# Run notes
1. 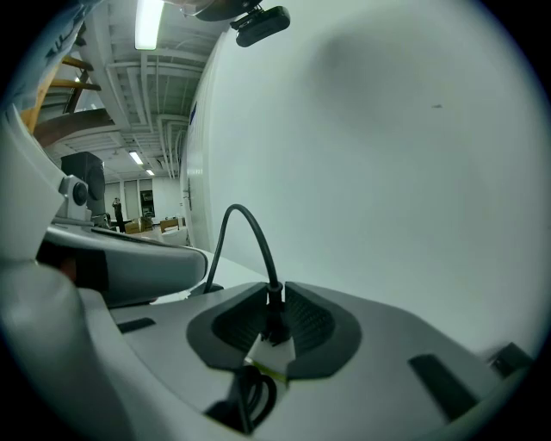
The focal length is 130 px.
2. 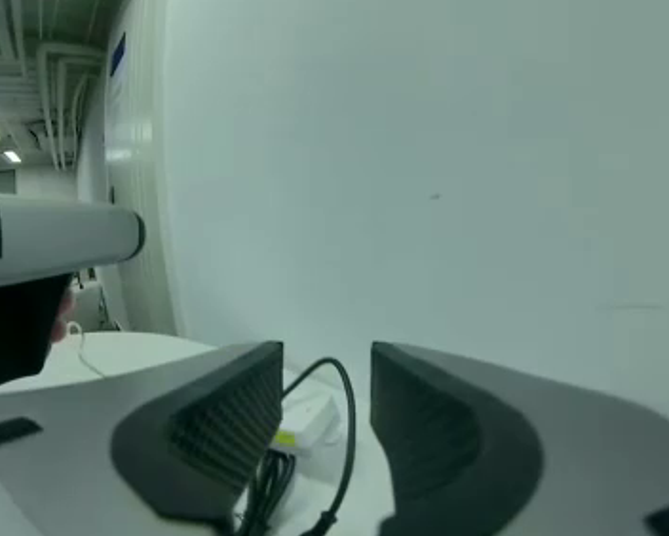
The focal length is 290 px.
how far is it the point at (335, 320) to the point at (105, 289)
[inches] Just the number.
101.8

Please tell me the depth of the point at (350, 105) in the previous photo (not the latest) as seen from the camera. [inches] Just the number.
4.2

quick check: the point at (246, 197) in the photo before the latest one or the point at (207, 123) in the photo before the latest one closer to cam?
point at (246, 197) in the photo before the latest one

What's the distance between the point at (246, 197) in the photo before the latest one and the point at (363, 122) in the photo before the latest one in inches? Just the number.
9.5

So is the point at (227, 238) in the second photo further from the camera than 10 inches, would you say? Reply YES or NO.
YES

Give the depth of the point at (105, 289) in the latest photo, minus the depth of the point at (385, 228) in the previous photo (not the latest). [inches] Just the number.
77.9

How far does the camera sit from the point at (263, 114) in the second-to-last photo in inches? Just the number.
8.3

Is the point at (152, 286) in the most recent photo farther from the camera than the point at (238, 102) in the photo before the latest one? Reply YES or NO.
YES

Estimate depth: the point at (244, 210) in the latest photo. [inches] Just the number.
17.1

